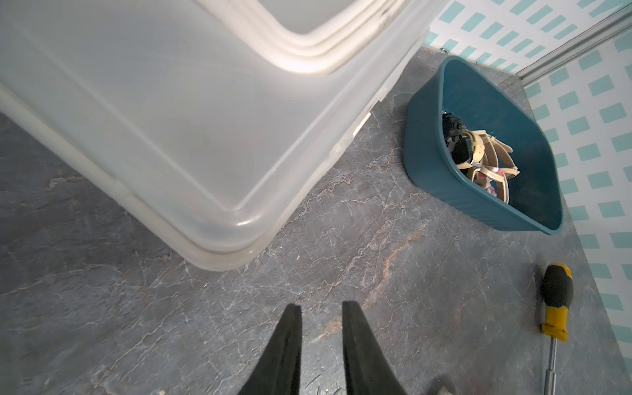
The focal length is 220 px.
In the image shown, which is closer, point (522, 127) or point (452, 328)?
point (452, 328)

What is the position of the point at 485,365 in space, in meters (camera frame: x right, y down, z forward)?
(0.198, 0.194, 0.263)

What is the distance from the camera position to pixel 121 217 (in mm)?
152

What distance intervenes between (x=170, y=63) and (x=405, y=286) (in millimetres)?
258

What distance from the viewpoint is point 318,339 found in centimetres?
18.8

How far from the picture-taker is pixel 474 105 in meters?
0.320

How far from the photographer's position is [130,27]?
61mm

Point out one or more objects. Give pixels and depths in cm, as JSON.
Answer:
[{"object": "white case", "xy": [171, 119], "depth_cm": 6.1}]

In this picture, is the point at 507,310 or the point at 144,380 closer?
the point at 144,380

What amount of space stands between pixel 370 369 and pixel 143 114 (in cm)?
8.9

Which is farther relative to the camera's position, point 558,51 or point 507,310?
point 558,51

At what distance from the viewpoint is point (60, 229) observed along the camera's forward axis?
13.8cm

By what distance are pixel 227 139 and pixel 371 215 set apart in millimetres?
200

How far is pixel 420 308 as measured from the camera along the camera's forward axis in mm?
241

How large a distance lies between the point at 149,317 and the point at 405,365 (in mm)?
224

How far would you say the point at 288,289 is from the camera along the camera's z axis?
18.7 cm

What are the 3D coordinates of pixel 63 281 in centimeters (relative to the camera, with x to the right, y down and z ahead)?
(-15.5, 5.1, 13.3)

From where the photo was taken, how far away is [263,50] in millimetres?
79
